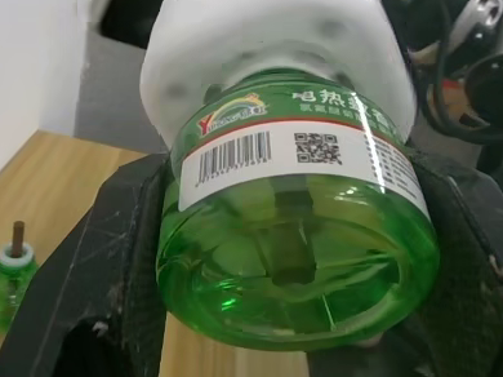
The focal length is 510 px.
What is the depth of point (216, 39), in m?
0.10
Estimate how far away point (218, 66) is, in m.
0.10
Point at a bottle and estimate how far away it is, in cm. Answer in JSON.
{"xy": [298, 247], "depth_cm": 6.7}
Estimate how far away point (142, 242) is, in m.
0.07
